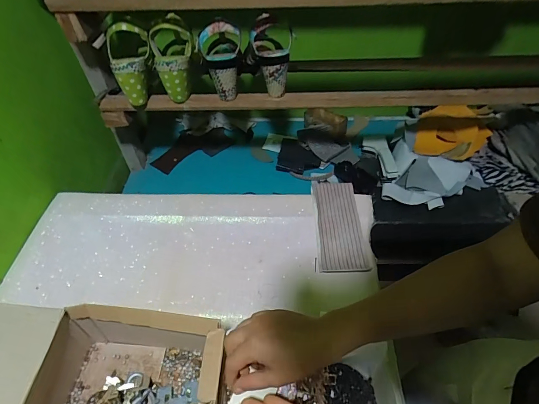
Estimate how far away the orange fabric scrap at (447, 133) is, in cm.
82.6
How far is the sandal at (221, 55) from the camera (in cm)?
65.0
